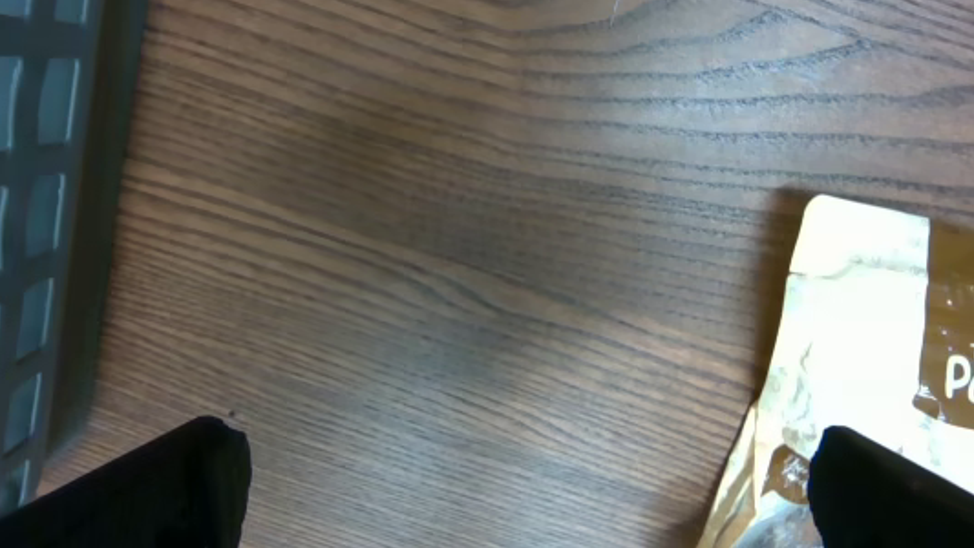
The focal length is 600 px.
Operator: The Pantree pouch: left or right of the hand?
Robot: right
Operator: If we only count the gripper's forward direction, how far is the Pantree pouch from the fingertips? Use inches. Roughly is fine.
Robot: 4 inches
